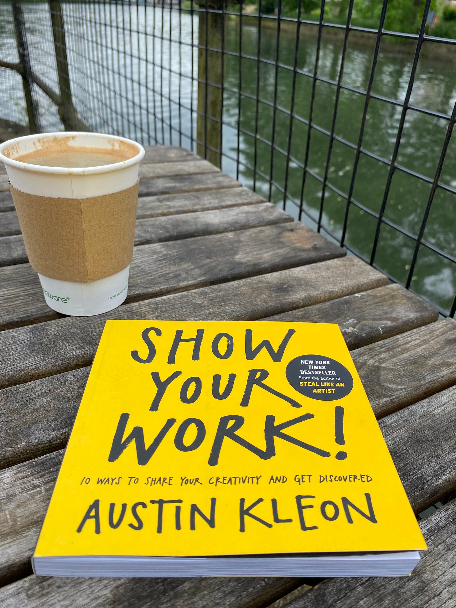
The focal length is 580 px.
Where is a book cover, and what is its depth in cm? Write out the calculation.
Location: (226, 448)
Endpoints: (68, 445), (387, 451)
Size in pixels = √((387 − 68)² + (451 − 445)²) = 319 px
Real size ≈ 15.8 cm
Depth = focal length × real size ÷ size in pixels = 580 × 15.8 ÷ 319 = 28.7 cm
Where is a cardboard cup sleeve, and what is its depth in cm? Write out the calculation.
Location: (78, 233)
Endpoints: (22, 232), (134, 235)
Size in pixels = √((134 − 22)² + (235 − 232)²) = 112 px
Real size ≈ 7.0 cm
Depth = focal length × real size ÷ size in pixels = 580 × 7.0 ÷ 112 = 36.2 cm
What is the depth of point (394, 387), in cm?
35.7
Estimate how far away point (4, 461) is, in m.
0.300
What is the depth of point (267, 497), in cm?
26.7
